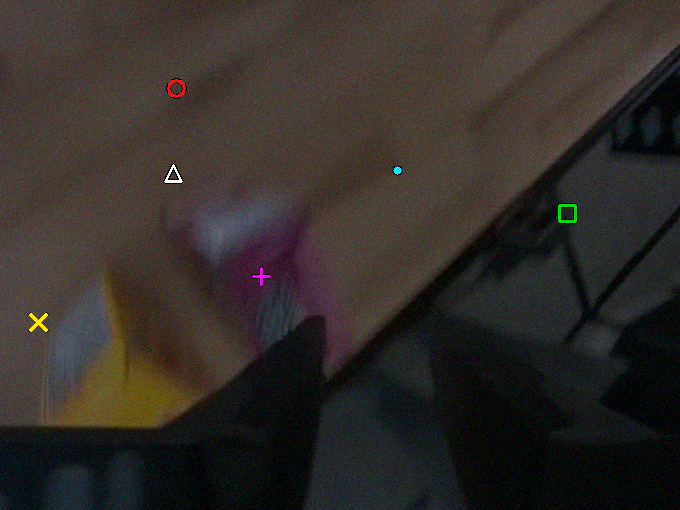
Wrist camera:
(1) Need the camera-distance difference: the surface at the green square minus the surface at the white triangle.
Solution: approx. 10.9 cm
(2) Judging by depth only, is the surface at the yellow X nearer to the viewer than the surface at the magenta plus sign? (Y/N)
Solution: N
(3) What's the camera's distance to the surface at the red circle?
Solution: approx. 26.1 cm
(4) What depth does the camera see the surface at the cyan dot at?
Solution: approx. 35.1 cm
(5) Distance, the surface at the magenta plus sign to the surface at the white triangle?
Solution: approx. 12.8 cm
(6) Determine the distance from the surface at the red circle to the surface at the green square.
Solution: approx. 31.2 cm
